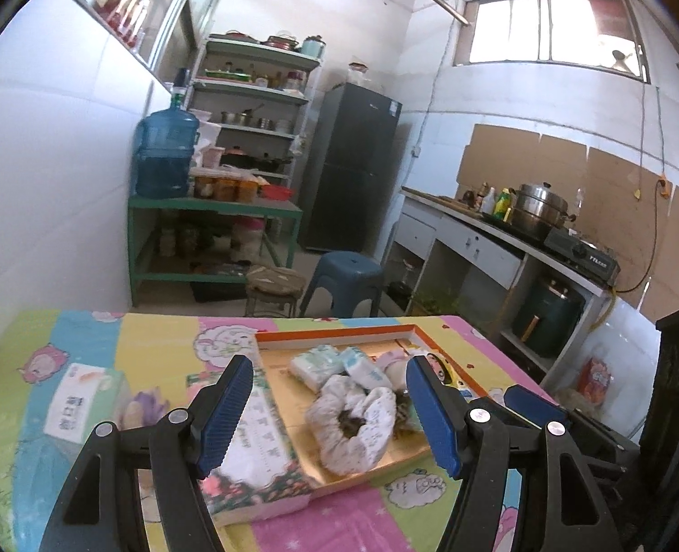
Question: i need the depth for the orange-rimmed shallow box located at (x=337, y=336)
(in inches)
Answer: 17.0

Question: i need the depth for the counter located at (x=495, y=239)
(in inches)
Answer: 40.6

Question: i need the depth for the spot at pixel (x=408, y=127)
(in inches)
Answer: 90.3

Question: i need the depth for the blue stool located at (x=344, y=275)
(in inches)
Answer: 47.1

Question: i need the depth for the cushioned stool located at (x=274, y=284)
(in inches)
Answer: 42.5

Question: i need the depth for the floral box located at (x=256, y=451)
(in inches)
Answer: 7.2

